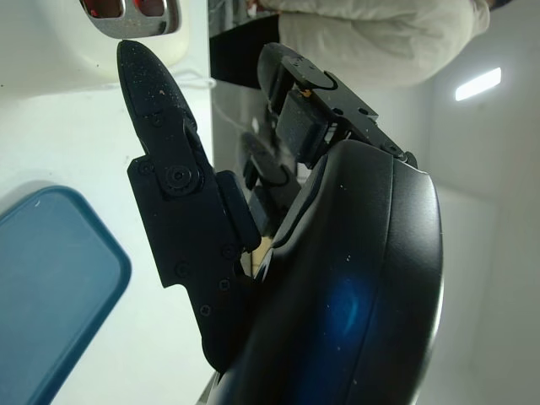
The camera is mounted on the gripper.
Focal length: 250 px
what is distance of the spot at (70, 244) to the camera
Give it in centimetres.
approximately 26.5 centimetres

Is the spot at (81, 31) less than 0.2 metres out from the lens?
yes

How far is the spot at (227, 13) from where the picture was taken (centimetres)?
approximately 241.9 centimetres

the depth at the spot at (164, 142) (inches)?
approximately 3.0 inches

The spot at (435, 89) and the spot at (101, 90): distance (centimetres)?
approximately 470.0 centimetres

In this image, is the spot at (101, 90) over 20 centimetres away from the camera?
yes

